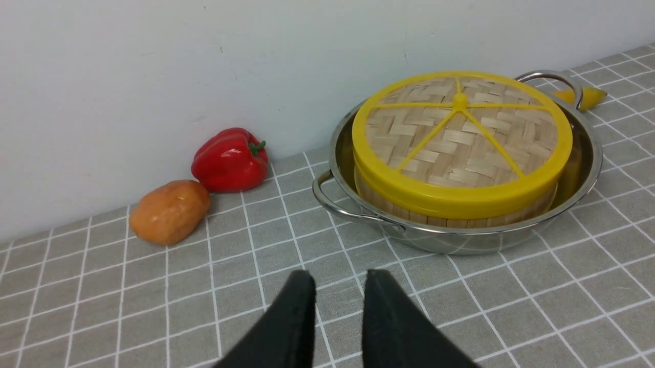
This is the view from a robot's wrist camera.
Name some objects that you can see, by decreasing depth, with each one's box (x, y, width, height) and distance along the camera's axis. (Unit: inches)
1. yellow object: [552, 86, 55, 25], 23.8 in
2. red bell pepper: [191, 128, 77, 65], 21.4 in
3. brown potato: [129, 180, 82, 65], 19.7 in
4. yellow object: [353, 71, 220, 153], 17.3 in
5. metal bowl with handles: [313, 71, 289, 184], 17.3 in

